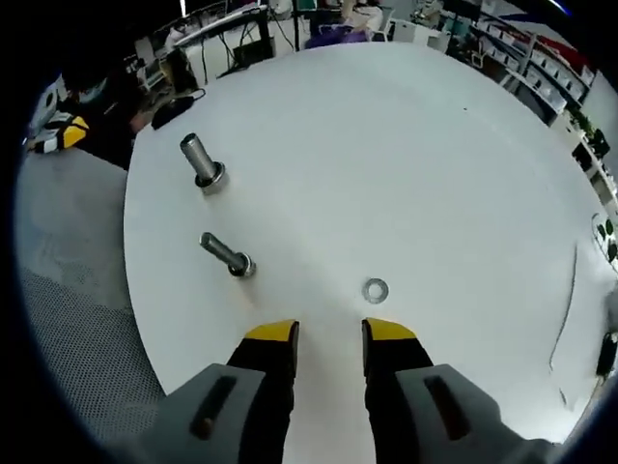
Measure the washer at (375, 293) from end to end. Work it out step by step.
Real span ≈ 2.0 cm
Edges: (375, 278), (375, 304)
Apparent span = 304 - 278 = 26 px
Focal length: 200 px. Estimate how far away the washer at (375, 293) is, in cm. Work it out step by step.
Distance = focal length * real span / apparent span = 200 * 2.0 / 26 = 15.4 cm
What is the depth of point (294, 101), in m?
0.274
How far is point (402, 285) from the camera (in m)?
0.148
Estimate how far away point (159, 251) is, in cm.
16.9
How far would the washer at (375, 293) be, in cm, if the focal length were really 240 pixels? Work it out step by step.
Distance = focal length * real span / apparent span = 240 * 2.0 / 26 = 18.5 cm
